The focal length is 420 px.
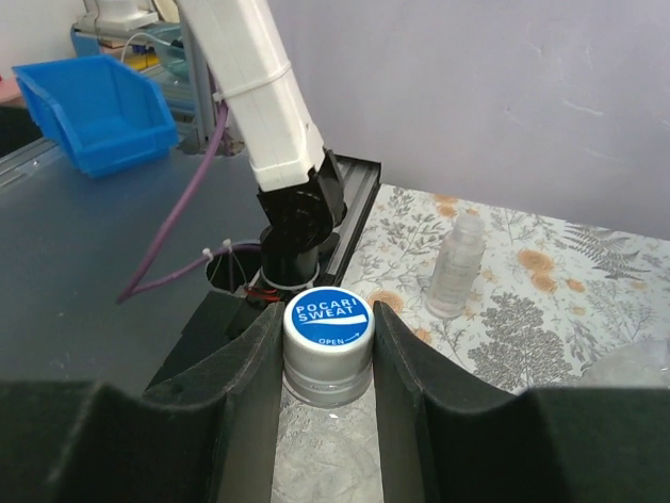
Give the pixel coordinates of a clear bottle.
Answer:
[328,467]

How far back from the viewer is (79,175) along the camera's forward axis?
642 millimetres

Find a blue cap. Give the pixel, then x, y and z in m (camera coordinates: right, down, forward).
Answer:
(328, 321), at (-0.002, 0.022, 0.129)

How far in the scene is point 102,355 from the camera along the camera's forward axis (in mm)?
391

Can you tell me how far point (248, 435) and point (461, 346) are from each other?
37.5 centimetres

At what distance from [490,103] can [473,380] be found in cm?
60.4

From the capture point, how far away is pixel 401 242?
551mm

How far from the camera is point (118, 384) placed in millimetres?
369

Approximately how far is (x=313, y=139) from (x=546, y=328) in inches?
12.48

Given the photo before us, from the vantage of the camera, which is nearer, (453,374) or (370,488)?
(453,374)

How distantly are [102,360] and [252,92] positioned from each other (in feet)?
0.920

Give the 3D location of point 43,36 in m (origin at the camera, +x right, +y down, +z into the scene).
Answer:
(-1.501, -1.103, 2.142)

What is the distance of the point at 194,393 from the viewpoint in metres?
0.070

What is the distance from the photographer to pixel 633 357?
0.424 meters

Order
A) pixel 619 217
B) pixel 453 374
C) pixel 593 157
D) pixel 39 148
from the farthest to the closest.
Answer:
pixel 39 148, pixel 619 217, pixel 593 157, pixel 453 374

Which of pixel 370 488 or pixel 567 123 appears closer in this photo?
pixel 370 488

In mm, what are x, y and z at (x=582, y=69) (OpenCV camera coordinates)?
(323, -238, 546)

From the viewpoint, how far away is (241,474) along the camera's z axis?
0.076 metres

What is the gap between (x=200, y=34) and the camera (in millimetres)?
294
